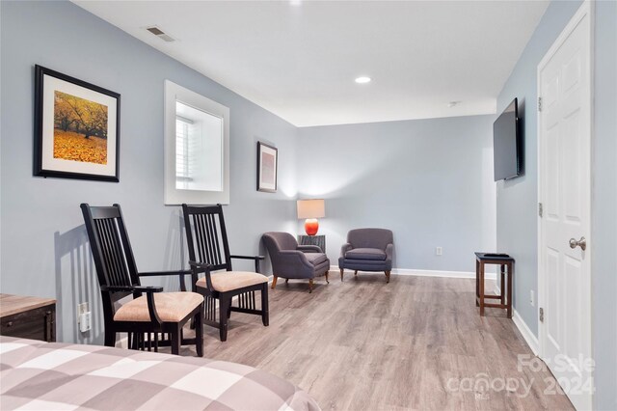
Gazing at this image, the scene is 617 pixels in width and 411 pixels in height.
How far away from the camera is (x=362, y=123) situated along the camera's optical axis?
6.26 meters

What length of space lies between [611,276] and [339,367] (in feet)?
5.34

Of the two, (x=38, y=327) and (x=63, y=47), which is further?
(x=63, y=47)

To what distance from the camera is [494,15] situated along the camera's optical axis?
269 centimetres

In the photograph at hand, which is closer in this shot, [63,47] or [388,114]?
[63,47]

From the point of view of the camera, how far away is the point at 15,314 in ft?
5.30

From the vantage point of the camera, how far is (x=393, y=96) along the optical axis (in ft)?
15.4

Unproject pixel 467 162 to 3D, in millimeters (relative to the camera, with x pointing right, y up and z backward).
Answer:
(2435, 659, -5730)

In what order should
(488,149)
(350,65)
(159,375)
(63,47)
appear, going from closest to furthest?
(159,375) → (63,47) → (350,65) → (488,149)

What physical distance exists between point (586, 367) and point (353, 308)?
7.82ft

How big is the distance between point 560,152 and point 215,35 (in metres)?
2.60

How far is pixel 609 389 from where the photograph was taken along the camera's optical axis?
1.59m

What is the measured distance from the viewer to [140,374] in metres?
0.91

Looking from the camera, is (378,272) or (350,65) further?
(378,272)

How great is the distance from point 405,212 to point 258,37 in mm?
3893

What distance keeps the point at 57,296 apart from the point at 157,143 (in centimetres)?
145

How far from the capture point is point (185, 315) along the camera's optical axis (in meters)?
2.37

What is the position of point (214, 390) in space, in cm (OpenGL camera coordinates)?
(-21, -42, -85)

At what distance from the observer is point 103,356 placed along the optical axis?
104 cm

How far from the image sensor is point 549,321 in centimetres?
244

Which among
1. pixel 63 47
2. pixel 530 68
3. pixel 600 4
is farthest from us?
pixel 530 68

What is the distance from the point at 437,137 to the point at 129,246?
4.81 metres

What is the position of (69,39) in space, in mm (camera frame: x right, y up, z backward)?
(-1579, 1100, -2469)
